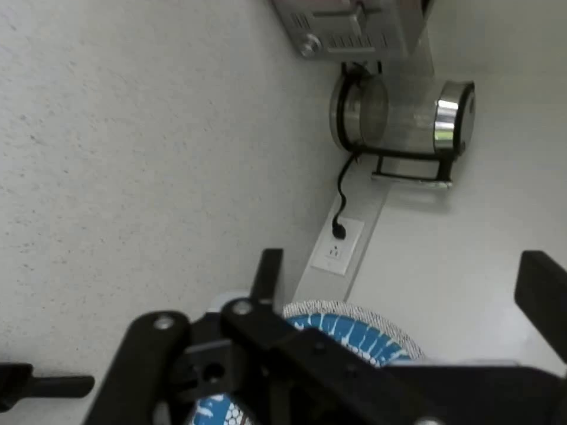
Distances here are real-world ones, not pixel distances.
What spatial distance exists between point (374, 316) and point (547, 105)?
1.974ft

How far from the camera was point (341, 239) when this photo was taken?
87.5 cm

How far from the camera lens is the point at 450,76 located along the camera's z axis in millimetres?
1021

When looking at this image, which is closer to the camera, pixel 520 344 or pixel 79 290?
pixel 79 290

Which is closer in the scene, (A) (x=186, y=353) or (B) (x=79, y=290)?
(A) (x=186, y=353)

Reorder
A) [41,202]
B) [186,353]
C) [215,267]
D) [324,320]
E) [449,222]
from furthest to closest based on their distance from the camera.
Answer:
[449,222] → [324,320] → [215,267] → [41,202] → [186,353]

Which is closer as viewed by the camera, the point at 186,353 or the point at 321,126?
the point at 186,353

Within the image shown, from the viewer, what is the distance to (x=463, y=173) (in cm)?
87.3

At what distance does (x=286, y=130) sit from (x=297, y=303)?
30.3 centimetres

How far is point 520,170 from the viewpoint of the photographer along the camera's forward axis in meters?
0.83

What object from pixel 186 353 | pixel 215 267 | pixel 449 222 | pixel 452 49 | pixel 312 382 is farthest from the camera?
pixel 452 49

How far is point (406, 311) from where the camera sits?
0.77 m

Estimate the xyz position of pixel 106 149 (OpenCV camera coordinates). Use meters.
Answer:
(-0.184, -0.067, 0.472)

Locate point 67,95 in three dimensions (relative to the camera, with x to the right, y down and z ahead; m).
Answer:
(-0.204, -0.111, 0.430)

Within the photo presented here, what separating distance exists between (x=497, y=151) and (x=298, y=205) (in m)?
0.44

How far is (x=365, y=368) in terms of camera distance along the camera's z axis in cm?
8.5

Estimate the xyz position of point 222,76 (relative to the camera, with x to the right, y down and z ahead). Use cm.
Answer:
(-8.0, -18.2, 58.9)

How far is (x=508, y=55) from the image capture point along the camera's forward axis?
2.964 ft

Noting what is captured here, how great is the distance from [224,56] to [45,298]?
360 millimetres

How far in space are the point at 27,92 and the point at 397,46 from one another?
1.502 ft

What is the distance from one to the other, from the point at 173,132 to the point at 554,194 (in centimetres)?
69.4

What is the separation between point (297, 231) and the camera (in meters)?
0.83

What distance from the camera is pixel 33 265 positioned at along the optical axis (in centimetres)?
43.3
